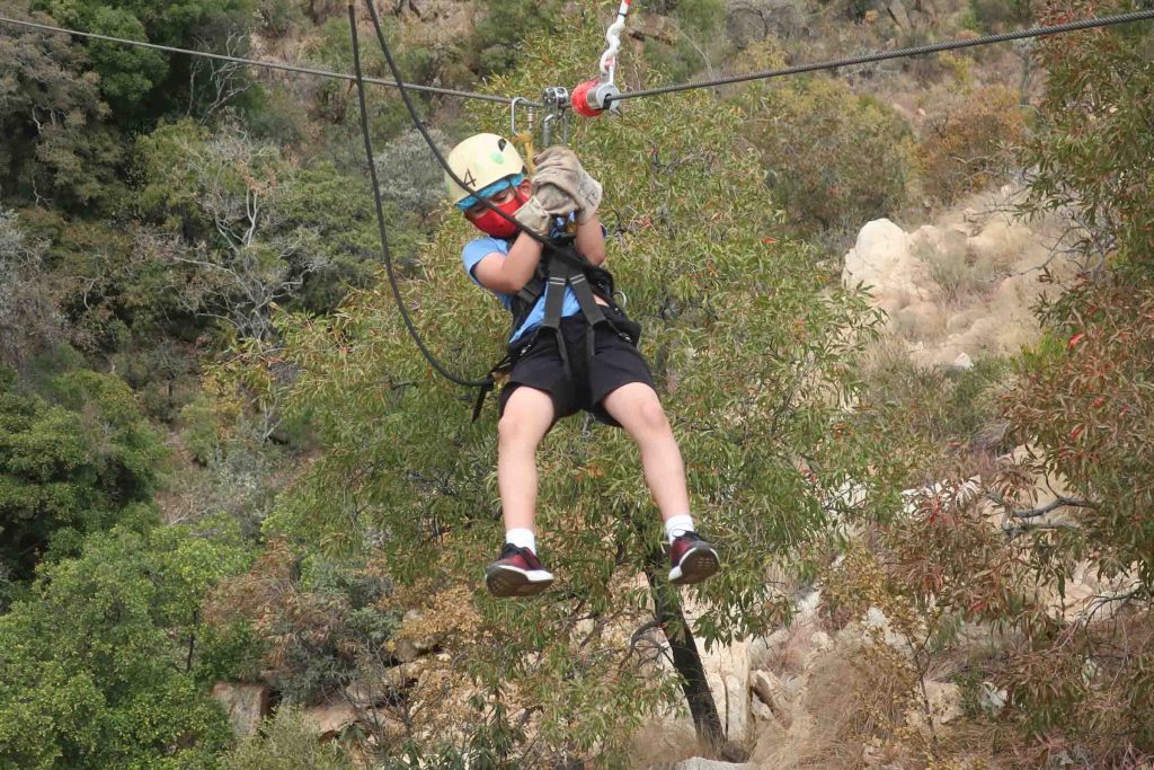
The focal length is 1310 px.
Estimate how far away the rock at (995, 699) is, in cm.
927.3
